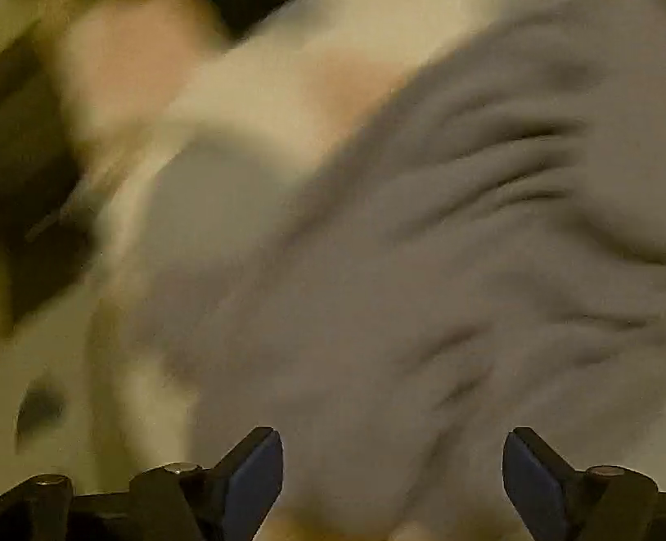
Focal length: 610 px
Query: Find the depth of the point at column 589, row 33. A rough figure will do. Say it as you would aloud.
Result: thirty-two centimetres
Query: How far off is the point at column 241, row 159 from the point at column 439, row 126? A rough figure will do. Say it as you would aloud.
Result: twelve centimetres
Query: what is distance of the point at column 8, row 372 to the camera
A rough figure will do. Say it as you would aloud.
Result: one hundred eighteen centimetres
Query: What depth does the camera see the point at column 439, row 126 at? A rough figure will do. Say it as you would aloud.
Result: thirty-three centimetres
